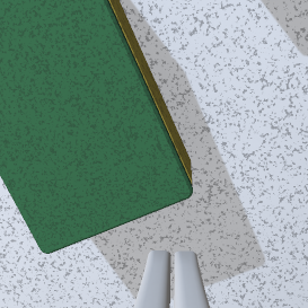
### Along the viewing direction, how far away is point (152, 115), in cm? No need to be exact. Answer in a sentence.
Seen from the camera, point (152, 115) lies at a depth of 14 centimeters.

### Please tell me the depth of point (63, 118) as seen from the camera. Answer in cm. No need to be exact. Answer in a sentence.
Measured from the camera, point (63, 118) is 14 centimeters away.

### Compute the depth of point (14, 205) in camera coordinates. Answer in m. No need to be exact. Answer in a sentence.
Relative to the camera, point (14, 205) sits at a depth of 0.19 meters.

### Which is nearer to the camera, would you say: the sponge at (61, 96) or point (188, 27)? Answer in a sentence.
Measured from the camera, the closer of the sponge at (61, 96) and point (188, 27) is the sponge at (61, 96).

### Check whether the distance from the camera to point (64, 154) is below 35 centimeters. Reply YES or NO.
YES

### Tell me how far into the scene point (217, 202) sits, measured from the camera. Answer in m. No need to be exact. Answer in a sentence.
Point (217, 202) sits 0.18 meters from the camera.

